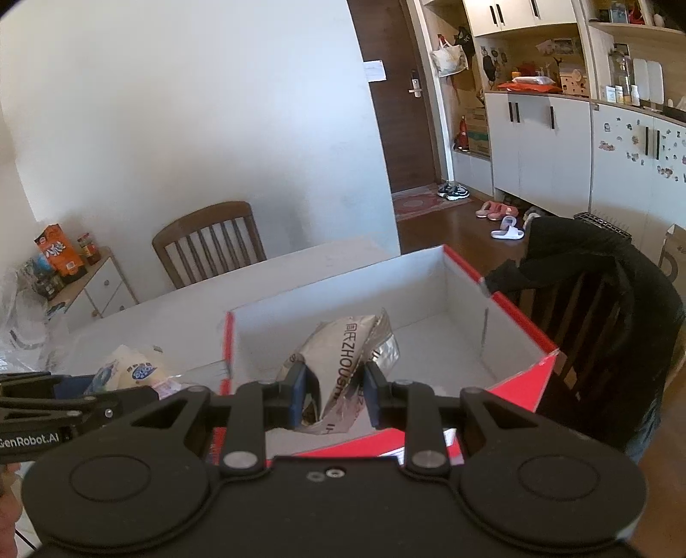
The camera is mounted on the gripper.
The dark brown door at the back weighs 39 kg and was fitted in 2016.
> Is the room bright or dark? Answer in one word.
Bright
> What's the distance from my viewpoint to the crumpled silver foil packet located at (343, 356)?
The depth is 14.2 cm.
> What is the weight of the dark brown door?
39 kg
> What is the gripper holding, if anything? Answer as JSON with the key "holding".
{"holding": "crumpled silver packet"}
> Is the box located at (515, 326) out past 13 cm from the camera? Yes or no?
yes
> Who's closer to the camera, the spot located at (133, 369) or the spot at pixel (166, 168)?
The spot located at (133, 369).
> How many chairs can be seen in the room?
There are two chairs.
